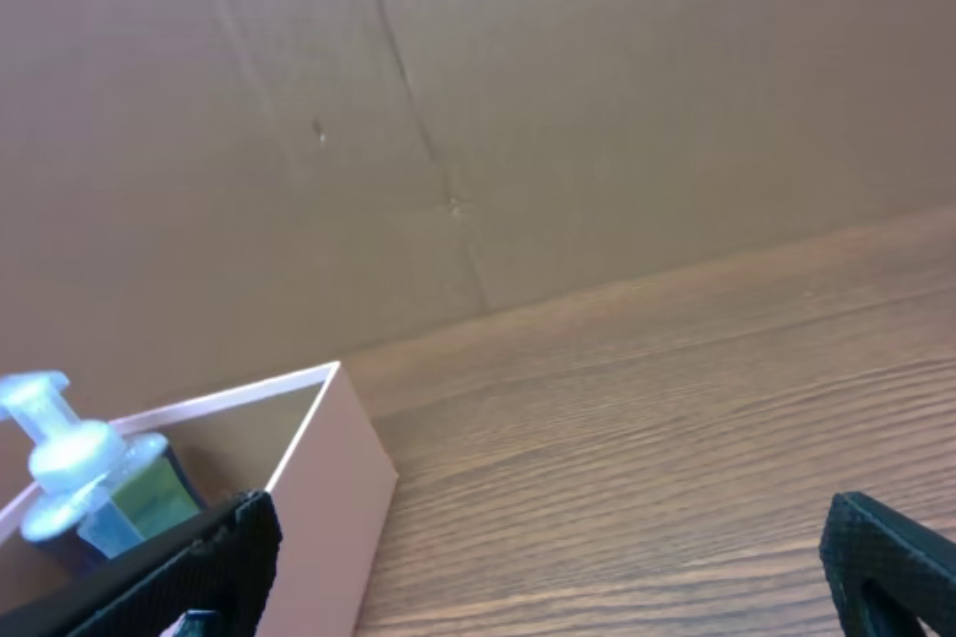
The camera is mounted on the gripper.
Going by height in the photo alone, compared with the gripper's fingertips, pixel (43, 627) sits lower.
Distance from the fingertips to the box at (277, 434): 36.8 cm.
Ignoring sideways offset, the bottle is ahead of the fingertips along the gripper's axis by 18.5 cm.
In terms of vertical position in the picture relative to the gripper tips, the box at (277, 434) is further up.
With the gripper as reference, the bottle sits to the left.
